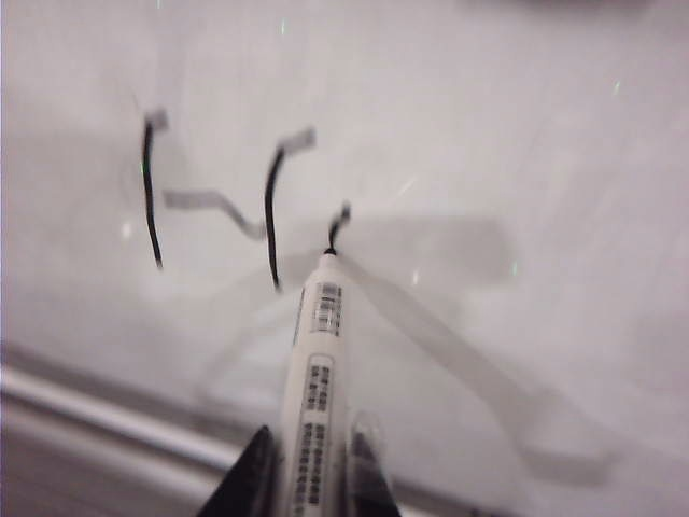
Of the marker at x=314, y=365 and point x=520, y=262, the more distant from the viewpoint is point x=520, y=262.
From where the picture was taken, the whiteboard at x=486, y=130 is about 14.2 cm away.
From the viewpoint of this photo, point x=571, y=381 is 17.8 cm away.
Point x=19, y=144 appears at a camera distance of 19.0 cm.
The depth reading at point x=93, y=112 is 17.4 cm.
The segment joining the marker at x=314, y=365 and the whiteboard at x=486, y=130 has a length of 8.2 cm.
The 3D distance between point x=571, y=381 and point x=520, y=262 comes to 5.3 cm.
